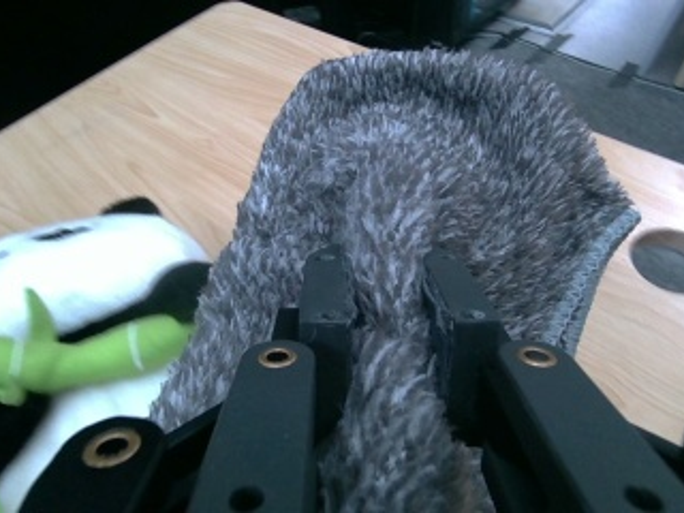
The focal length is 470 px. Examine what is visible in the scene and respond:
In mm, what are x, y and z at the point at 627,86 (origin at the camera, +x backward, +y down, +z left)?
(-1343, -494, -830)

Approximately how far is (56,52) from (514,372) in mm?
866

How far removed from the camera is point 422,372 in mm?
80

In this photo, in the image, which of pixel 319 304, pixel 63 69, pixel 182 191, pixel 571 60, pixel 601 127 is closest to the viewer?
pixel 319 304

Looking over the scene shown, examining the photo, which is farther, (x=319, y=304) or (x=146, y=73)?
(x=146, y=73)

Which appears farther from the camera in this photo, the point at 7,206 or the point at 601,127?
the point at 601,127

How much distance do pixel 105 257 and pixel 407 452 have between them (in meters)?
0.18

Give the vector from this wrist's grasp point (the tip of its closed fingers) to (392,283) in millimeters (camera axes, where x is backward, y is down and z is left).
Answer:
(19, -1, -2)

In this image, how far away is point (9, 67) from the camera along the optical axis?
0.68 meters

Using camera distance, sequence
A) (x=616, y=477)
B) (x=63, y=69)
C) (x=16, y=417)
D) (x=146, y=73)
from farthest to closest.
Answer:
(x=63, y=69), (x=146, y=73), (x=16, y=417), (x=616, y=477)

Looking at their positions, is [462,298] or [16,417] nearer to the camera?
[462,298]

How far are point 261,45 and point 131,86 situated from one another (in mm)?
143

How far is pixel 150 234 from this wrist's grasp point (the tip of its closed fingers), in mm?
150

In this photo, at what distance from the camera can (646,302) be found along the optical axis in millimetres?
272

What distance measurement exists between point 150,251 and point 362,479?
173mm

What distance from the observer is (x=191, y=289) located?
18.3cm

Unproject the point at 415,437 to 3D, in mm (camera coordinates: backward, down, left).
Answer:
(-73, 28, -12)

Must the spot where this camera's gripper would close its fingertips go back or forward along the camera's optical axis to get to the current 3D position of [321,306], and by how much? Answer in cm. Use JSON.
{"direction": "back", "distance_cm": 3.1}

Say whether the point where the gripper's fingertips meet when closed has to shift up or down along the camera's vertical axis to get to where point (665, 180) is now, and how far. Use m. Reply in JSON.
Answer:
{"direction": "up", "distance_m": 0.059}

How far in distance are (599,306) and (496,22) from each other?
64.46 inches

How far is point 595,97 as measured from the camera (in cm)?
133.1

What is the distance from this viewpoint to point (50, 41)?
0.70 meters

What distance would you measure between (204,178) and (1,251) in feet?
0.62

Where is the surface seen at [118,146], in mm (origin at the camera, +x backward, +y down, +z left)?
(-424, -101, 205)

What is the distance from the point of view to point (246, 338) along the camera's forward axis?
10.6cm

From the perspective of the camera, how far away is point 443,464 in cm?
7.2

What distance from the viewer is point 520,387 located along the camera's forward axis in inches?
2.52
